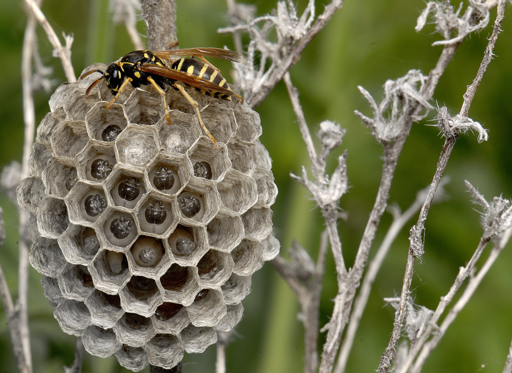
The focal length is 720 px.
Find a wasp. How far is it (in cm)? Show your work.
Position in the image: (169, 75)
Edges: (80, 77), (238, 61)
Size in pixels = sqrt((238 - 80)^2 + (77 - 61)^2) = 159 px
Actual size ≈ 1.9 cm
Depth = focal length * actual size / size in pixels = 720 * 1.9 / 159 = 8.6 cm
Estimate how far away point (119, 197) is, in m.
0.09
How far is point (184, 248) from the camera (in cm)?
8.5
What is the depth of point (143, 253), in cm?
8.5
